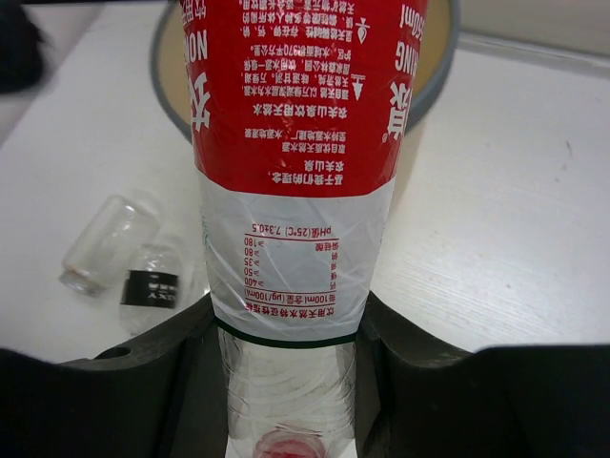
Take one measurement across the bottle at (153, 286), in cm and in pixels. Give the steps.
Real size ≈ 6.3 cm
Opposite edges: (125, 281), (180, 291)
Apparent size = √((180 - 125)² + (291 - 281)²) = 56 px
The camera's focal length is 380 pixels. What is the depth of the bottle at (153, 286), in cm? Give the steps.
Distance = focal length × real size / apparent size = 380 × 6.3 / 56 = 42.8 cm
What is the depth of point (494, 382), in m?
0.03
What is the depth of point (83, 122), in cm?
61.9
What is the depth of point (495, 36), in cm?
56.4
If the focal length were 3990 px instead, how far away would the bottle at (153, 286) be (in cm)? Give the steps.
Distance = focal length × real size / apparent size = 3990 × 6.3 / 56 = 448.9 cm
